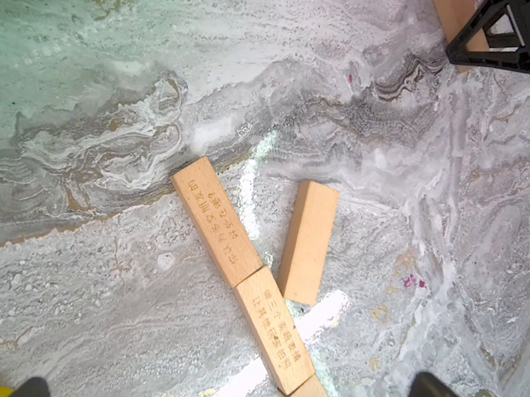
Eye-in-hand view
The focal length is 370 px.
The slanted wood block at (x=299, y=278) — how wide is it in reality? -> roughly 0.028 m
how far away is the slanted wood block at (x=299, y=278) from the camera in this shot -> roughly 0.242 m
